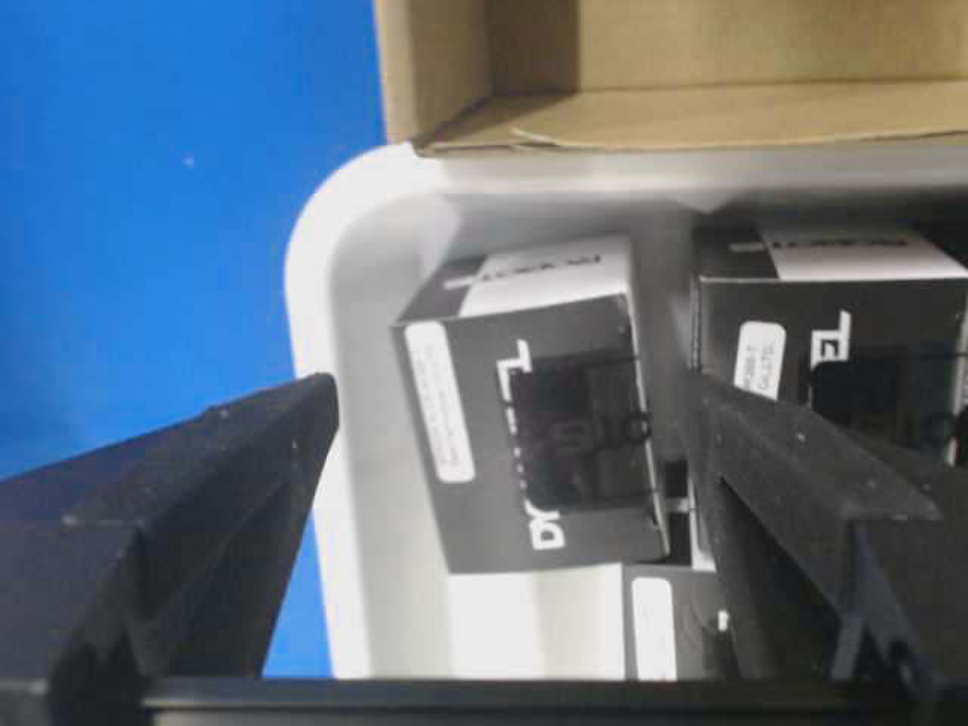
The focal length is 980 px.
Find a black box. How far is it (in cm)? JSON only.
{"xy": [519, 341], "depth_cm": 19.5}
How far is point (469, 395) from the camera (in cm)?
20.0
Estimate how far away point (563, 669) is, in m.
0.287
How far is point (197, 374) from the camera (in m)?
0.271
